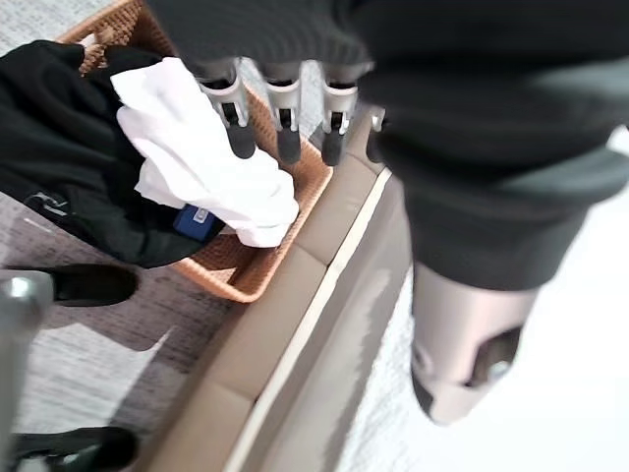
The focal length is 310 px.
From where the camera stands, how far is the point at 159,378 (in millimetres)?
572

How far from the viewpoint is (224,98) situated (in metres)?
0.131

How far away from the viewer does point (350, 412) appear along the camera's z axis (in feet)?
1.102

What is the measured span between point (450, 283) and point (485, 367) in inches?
0.88

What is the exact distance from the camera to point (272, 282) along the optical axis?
46.1 centimetres

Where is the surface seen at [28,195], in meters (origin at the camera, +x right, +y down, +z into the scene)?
(-0.307, -0.061, 0.322)

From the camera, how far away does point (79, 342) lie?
0.526 metres

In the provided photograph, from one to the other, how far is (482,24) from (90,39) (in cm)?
57.8

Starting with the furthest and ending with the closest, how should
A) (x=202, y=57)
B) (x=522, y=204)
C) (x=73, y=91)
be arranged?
(x=73, y=91) > (x=202, y=57) > (x=522, y=204)

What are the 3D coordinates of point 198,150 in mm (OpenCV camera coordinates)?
(-138, -115, 346)

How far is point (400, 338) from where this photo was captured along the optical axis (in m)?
0.363

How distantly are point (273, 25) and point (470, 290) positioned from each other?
0.228 feet

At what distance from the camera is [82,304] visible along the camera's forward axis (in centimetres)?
50.3

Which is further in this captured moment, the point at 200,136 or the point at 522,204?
the point at 200,136

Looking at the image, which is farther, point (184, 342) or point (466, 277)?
point (184, 342)

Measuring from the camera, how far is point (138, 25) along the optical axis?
47.5cm

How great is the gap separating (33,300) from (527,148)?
0.521 meters

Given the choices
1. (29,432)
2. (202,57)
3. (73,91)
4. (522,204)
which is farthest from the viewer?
(29,432)

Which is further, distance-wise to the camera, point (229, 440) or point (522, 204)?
point (229, 440)

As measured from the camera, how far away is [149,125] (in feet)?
1.071

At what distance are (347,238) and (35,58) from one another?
17.15 inches

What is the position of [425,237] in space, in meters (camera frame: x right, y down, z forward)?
(0.023, -0.004, 0.067)

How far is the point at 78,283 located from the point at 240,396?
0.327 m
